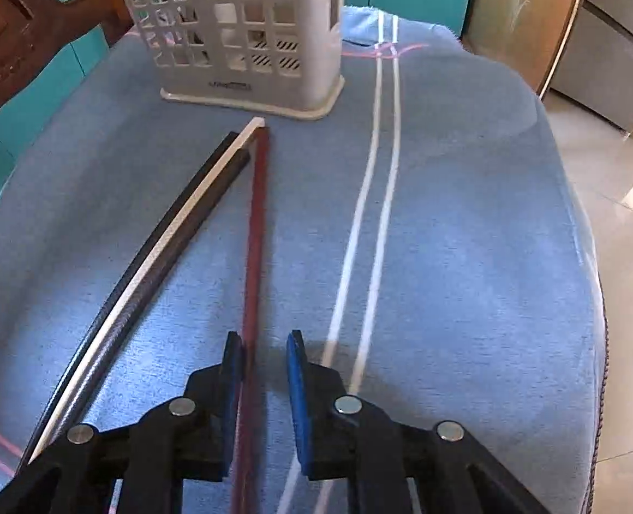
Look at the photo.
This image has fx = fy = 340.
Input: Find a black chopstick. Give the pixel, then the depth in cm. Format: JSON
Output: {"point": [183, 198], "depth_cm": 16.0}
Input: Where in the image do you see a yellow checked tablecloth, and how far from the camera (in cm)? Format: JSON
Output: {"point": null, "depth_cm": null}
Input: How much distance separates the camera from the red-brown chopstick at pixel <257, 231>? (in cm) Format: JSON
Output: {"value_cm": 15.4}
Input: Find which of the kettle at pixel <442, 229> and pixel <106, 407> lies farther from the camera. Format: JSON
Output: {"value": null}
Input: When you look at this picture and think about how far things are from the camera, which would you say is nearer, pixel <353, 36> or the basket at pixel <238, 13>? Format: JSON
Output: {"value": "basket at pixel <238, 13>"}
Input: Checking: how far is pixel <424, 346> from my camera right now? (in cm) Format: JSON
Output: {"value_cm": 12.9}
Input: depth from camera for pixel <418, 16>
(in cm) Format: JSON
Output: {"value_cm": 110.9}
